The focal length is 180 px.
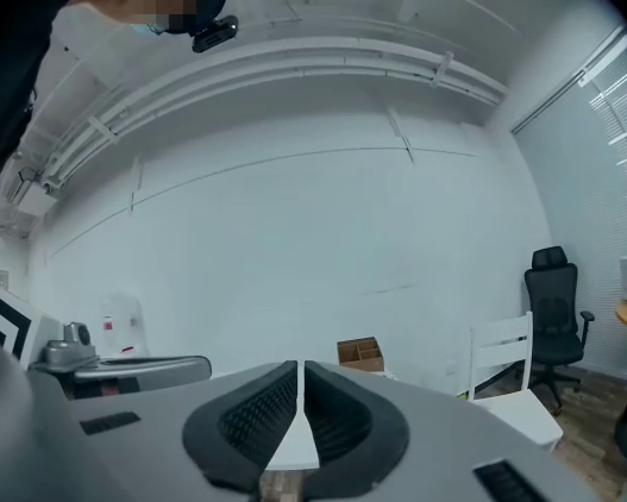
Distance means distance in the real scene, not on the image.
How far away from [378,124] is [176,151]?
73.76 inches

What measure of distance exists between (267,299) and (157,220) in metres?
1.17

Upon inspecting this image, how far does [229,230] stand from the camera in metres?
1.20

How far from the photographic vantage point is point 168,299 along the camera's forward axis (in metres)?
1.09

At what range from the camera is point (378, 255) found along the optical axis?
1.17 m

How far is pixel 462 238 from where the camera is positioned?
47.52 inches

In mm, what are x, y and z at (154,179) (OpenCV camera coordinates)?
(-1477, -730, 1305)

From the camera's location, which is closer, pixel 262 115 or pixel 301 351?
pixel 301 351

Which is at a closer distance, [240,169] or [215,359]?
[215,359]

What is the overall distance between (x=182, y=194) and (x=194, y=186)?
12.5cm

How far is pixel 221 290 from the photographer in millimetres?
1110

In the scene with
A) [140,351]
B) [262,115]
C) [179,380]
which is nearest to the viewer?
[179,380]

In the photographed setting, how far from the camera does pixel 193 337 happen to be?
1037 millimetres

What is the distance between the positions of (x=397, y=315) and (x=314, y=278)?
0.61m

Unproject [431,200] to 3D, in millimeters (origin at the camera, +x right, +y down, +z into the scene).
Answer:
(907, -406, 1265)

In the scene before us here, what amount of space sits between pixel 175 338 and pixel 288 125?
6.405ft

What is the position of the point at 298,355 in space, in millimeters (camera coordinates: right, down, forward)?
(-94, 665, 1032)

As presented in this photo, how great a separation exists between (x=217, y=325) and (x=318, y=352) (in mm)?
712

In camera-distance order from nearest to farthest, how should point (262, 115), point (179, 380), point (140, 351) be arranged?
point (179, 380)
point (140, 351)
point (262, 115)

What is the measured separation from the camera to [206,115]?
4.778 feet

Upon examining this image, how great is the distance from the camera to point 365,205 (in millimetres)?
1243

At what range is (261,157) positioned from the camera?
132.1 centimetres

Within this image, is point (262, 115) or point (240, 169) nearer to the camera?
point (240, 169)
